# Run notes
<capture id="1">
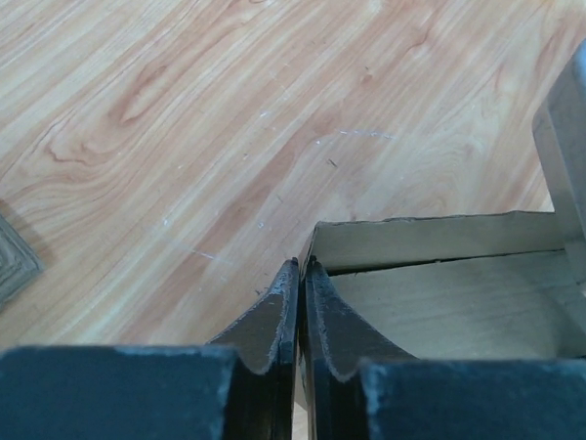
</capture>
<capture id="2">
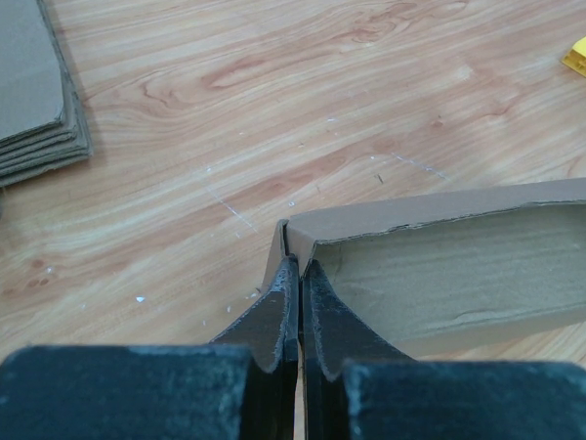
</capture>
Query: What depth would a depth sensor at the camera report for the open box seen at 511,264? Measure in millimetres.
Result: about 161 millimeters
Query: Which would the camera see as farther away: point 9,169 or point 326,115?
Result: point 326,115
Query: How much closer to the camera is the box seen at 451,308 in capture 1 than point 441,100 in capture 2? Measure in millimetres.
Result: 157 millimeters
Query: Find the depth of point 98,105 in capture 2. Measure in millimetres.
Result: about 279 millimeters
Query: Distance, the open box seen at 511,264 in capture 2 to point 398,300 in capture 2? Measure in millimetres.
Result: about 50 millimeters
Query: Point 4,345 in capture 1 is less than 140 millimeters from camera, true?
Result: no
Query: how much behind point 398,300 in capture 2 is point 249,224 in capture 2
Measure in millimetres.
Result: about 107 millimeters
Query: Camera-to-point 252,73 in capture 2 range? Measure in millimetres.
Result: about 309 millimeters
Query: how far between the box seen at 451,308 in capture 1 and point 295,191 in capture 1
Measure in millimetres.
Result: about 133 millimeters
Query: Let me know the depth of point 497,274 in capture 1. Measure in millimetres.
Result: about 175 millimeters
